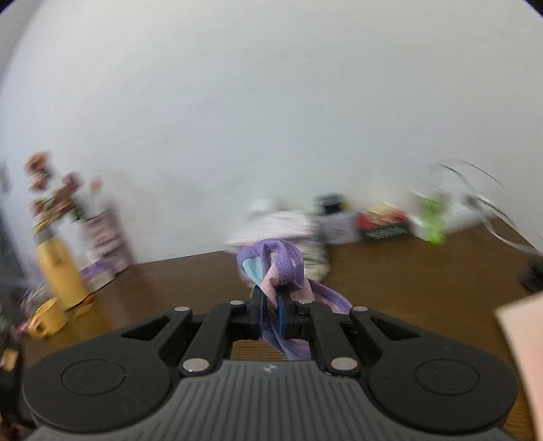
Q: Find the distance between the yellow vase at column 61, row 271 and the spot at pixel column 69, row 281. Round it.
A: 5 cm
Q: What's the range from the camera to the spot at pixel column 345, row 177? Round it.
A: 58 cm
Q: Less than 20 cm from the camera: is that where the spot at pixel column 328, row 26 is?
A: No
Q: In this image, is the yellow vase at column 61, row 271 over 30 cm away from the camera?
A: Yes
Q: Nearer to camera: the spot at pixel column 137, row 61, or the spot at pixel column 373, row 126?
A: The spot at pixel column 373, row 126
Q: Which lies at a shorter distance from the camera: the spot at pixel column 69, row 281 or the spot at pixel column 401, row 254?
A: The spot at pixel column 401, row 254
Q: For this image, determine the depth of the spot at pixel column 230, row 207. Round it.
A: 71 cm
